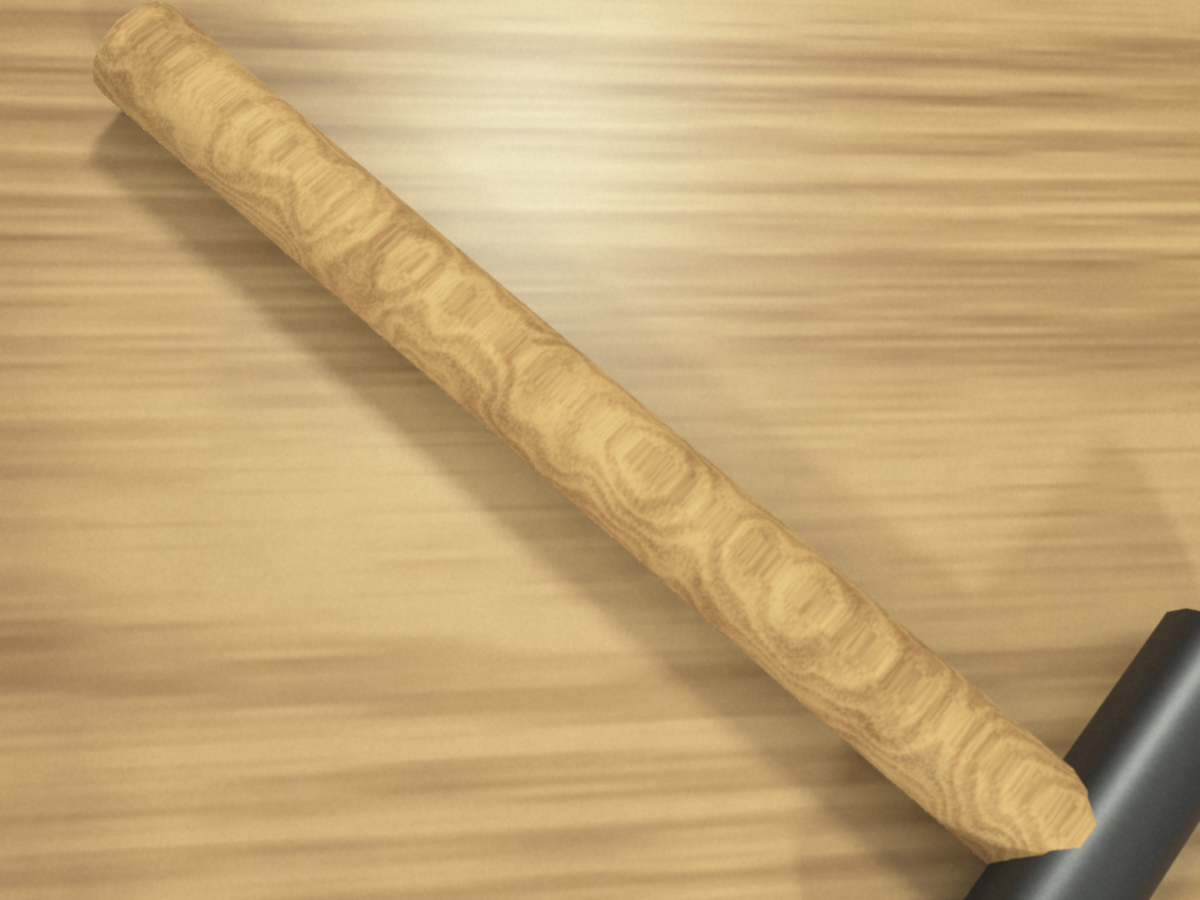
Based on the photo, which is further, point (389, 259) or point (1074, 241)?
point (1074, 241)

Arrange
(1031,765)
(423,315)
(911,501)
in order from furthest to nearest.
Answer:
(911,501), (423,315), (1031,765)

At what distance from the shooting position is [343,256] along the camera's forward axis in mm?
283

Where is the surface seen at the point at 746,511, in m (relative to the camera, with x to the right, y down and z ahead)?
(0.029, 0.012, 0.271)

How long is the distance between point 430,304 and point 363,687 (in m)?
0.078

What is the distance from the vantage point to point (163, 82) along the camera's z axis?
0.291 m

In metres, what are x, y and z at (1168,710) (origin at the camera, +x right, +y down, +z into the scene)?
(0.110, 0.050, 0.266)

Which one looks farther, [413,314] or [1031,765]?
[413,314]

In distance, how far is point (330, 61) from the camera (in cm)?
32.7

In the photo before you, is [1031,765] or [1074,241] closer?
[1031,765]

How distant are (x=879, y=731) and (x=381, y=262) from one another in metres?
0.135

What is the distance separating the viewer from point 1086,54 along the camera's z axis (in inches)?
14.11

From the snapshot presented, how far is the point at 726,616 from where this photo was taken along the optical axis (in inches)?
10.60

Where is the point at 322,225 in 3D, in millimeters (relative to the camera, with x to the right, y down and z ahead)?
(-57, -46, 284)

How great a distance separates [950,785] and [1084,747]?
0.102 feet

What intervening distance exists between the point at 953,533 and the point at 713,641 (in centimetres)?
6.0

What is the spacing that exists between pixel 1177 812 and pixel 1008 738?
34 mm

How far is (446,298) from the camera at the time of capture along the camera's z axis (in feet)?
0.916

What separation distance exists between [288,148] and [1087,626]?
0.198 meters

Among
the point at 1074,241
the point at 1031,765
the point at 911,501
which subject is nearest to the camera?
the point at 1031,765

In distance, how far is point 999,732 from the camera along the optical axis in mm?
261

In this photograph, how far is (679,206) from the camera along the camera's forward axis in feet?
1.065

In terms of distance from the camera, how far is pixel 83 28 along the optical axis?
322 millimetres
